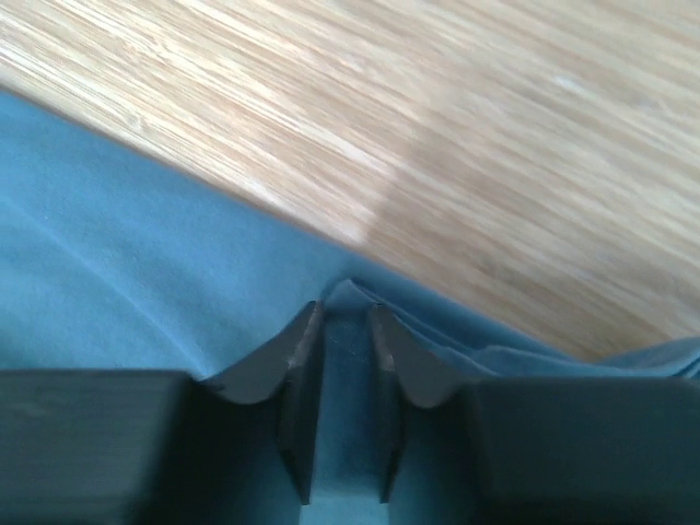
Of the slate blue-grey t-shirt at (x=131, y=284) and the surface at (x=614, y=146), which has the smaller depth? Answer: the surface at (x=614, y=146)
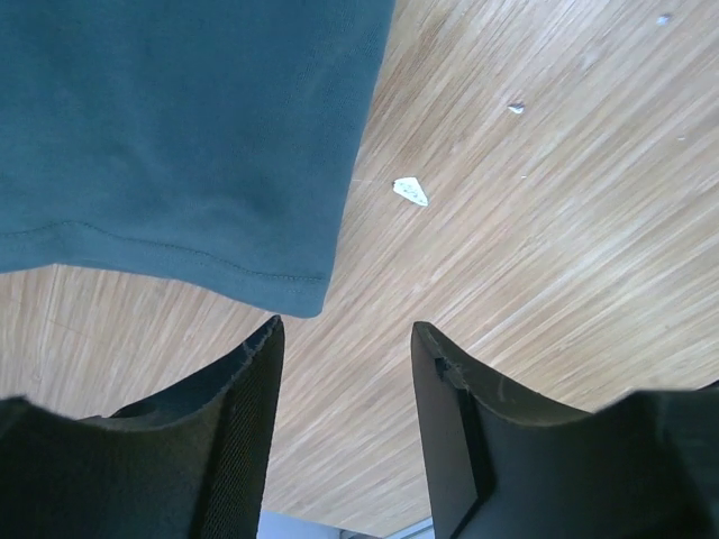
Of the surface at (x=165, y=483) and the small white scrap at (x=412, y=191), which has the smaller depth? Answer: the surface at (x=165, y=483)
